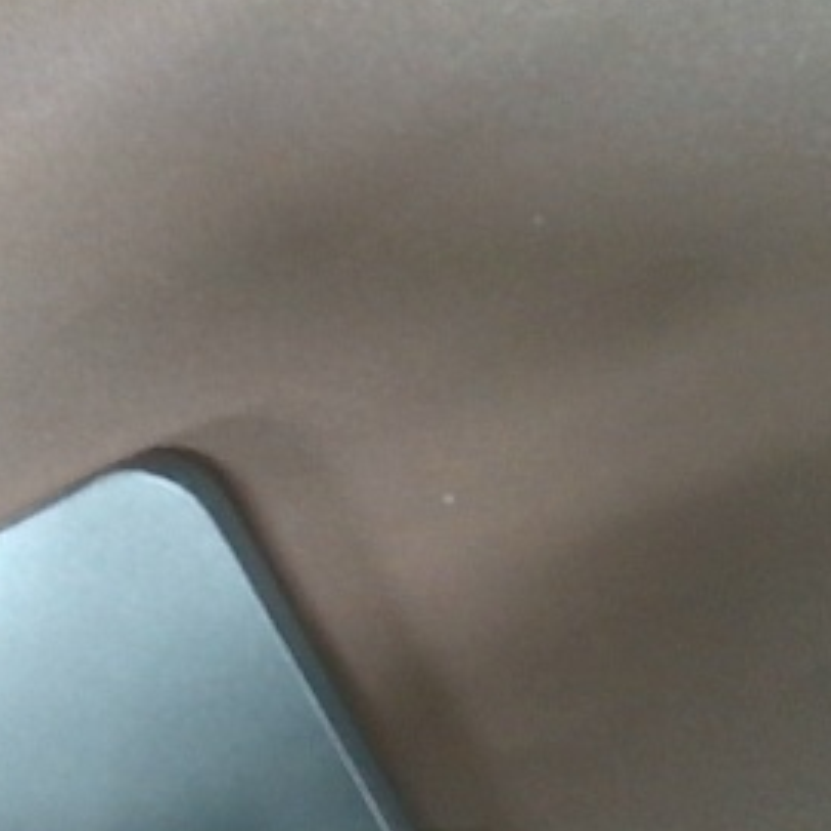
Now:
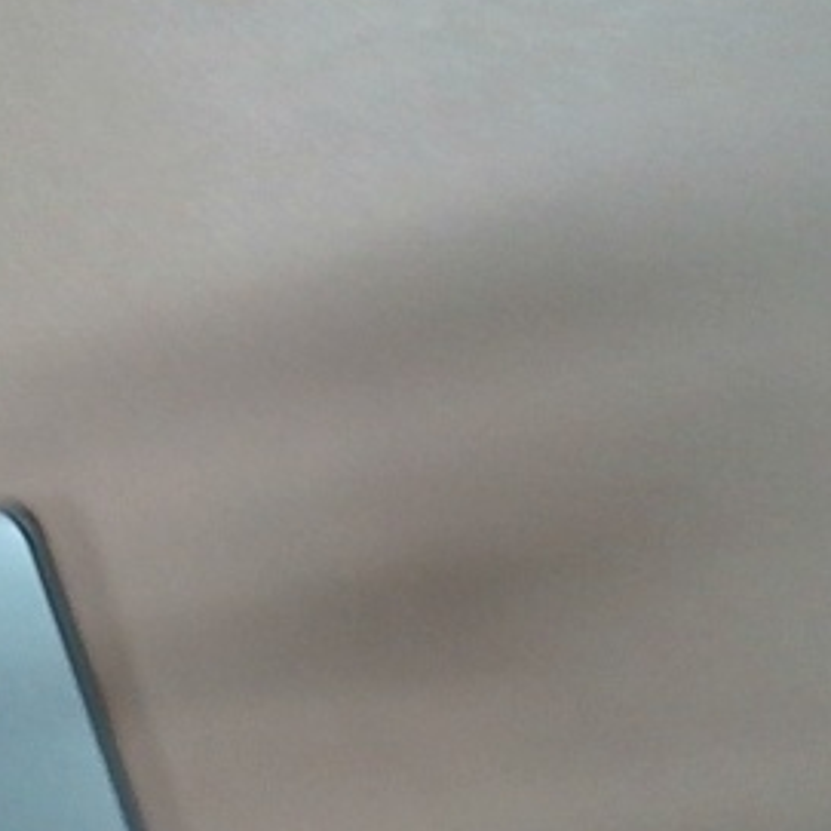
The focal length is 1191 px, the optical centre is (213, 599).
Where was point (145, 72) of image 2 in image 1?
out of view
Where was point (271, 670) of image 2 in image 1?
out of view
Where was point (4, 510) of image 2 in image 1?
[148, 468]
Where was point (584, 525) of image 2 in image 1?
out of view
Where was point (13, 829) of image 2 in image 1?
out of view
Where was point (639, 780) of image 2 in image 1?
out of view
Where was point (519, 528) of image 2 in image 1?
out of view
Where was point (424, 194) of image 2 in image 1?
out of view
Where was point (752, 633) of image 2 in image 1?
out of view
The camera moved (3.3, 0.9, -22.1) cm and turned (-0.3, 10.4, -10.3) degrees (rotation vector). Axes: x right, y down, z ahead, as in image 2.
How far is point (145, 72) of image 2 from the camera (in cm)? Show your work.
Same point in image 1: out of view, so can't triangulate
Estimated depth ~ 30.7 cm
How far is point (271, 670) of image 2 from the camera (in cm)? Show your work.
Same point in image 1: out of view, so can't triangulate
Estimated depth ~ 36.0 cm
